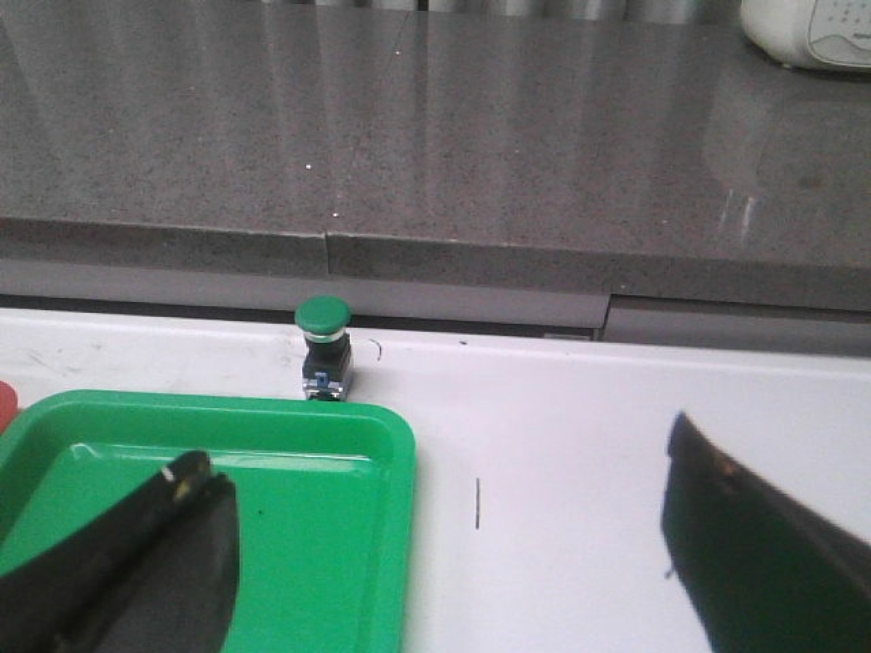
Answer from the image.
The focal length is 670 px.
distance, fingertips to the green button at (321, 316) (m)	0.355
